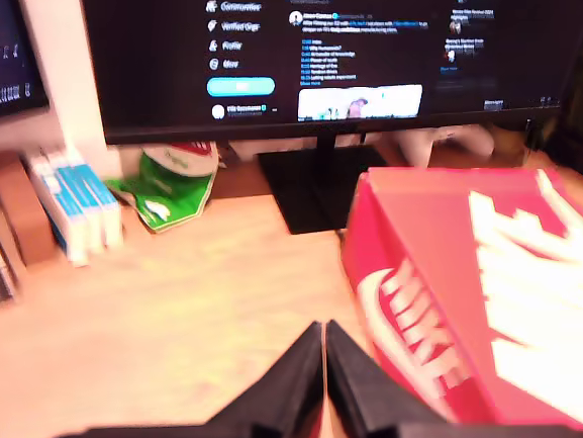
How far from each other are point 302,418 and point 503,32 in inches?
21.05

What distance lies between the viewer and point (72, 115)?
535mm

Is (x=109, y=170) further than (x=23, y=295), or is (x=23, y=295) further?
(x=109, y=170)

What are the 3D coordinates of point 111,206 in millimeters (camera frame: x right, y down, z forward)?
(-182, -12, 475)

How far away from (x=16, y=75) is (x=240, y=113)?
206mm

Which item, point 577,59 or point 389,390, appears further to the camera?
point 577,59

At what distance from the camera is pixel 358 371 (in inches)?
3.79

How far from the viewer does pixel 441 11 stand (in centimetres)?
47.1

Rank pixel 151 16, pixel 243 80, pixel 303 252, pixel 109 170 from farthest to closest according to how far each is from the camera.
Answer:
pixel 109 170, pixel 303 252, pixel 243 80, pixel 151 16

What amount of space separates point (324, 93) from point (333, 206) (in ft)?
0.503

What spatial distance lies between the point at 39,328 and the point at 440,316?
1.115 ft

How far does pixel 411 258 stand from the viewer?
1.138 ft

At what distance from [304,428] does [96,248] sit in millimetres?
447

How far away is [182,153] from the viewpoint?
0.563 m

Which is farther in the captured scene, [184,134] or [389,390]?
[184,134]

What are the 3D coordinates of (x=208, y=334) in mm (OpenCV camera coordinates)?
(-76, 106, 418)

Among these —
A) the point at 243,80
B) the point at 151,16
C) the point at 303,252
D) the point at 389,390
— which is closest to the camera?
the point at 389,390

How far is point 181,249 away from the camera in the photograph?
506 millimetres

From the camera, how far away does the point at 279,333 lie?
1.387 ft

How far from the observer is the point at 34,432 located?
336 mm

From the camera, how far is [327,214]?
56.8cm

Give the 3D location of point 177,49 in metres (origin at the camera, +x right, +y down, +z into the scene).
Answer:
(-0.101, -0.151, 0.421)

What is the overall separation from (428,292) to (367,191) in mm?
132
